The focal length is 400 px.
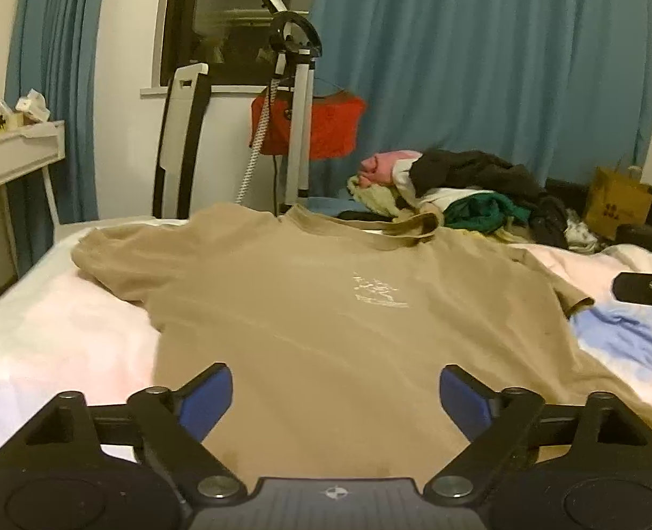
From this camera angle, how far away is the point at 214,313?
0.380 metres

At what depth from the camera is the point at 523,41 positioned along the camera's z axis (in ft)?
4.095

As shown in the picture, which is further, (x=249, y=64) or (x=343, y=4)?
(x=249, y=64)

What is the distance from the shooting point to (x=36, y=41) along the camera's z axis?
132.5 centimetres

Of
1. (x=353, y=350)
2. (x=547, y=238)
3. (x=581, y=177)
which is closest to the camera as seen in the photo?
(x=353, y=350)

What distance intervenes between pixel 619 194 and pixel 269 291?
1.611 meters

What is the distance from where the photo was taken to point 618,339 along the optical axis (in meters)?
0.454

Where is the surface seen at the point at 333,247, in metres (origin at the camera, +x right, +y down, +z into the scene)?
(0.010, -0.024, 0.544)

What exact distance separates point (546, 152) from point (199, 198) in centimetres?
151.7

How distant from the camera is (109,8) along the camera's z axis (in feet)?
4.664

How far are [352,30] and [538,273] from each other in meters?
1.145

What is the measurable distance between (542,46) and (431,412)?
5.240ft

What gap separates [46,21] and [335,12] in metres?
1.428

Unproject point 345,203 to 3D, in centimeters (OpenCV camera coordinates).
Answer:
(6.2, -19.9, 129.2)

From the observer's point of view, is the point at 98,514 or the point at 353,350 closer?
the point at 98,514

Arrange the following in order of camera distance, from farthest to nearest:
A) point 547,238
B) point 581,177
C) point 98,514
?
1. point 581,177
2. point 547,238
3. point 98,514

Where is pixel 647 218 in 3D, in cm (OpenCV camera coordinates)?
(139.6, -21.2, 132.1)

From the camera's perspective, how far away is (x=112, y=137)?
5.491 ft

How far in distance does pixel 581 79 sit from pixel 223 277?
1.677 meters

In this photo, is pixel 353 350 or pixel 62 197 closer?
pixel 353 350

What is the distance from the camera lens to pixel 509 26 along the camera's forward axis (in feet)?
4.063

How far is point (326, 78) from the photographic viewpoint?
1.303 meters

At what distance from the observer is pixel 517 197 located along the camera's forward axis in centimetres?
120.0
